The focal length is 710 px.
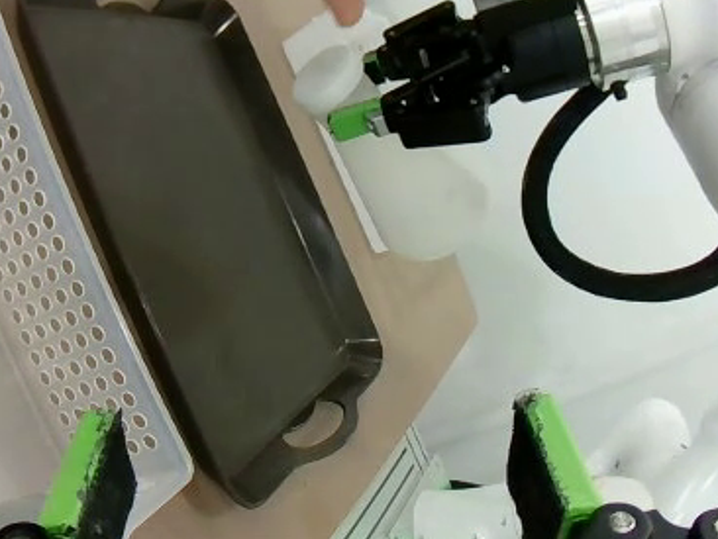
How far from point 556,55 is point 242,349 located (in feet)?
0.995

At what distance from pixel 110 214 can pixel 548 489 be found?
1.274ft

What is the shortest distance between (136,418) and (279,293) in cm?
26.4

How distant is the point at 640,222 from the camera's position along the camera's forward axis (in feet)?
5.349

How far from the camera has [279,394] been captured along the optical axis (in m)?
0.544

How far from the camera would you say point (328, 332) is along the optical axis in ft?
2.119

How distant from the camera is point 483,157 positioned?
1696 mm

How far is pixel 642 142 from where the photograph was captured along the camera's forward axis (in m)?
1.549

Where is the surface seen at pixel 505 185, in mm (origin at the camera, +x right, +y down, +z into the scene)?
(359, -202, 1707)

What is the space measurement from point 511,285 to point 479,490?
0.884 meters

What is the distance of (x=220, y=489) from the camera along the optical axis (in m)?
0.456

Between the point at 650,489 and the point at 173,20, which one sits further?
the point at 650,489

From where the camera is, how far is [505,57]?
1.351ft

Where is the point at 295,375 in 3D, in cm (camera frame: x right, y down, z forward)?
(-5.1, 8.6, 57.1)

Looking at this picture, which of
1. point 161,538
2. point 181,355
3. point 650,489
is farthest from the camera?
point 650,489

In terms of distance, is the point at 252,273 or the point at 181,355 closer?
the point at 181,355

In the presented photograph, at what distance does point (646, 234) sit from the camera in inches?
64.40

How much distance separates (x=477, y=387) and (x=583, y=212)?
0.566 meters

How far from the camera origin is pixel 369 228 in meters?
0.816

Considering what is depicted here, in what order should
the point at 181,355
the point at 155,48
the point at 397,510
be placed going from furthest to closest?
the point at 397,510 > the point at 155,48 > the point at 181,355

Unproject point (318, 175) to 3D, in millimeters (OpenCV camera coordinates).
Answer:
(-42, -99, 743)

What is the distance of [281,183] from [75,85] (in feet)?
0.794

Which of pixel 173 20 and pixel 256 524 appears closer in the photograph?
pixel 256 524
